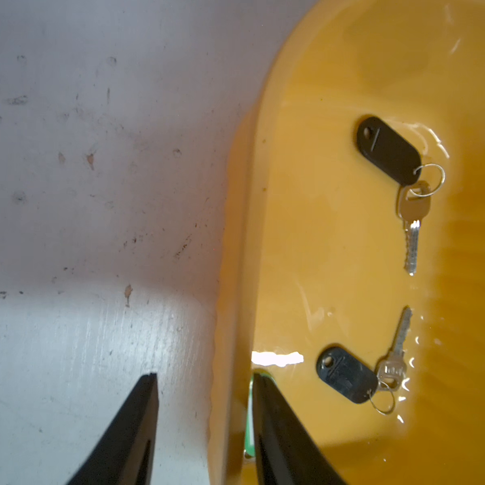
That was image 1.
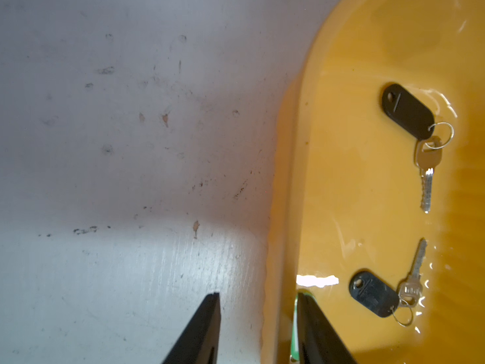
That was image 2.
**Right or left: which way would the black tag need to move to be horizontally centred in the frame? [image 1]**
left

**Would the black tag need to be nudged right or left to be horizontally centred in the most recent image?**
left

